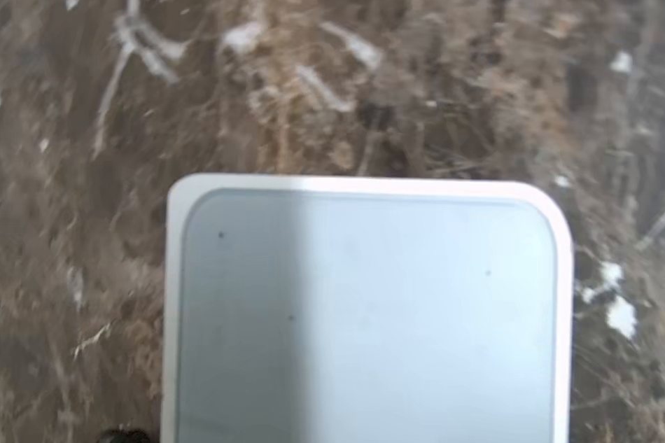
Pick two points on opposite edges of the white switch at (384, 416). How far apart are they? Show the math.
Physical size: about 6.7 cm
Opposite edges: (164, 410), (566, 421)
Size in the image = sqrt((566 - 164)^2 + (421 - 410)^2) = 402 px
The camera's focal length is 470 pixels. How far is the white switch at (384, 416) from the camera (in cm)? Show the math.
Distance from the camera = focal length * physical size / size in the image = 470 * 6.7 / 402 = 7.8 cm
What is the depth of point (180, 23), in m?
0.171
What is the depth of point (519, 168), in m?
0.141
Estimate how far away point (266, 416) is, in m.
0.079
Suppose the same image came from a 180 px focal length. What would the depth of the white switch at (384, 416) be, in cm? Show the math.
Distance from the camera = focal length * physical size / size in the image = 180 * 6.7 / 402 = 3.0 cm
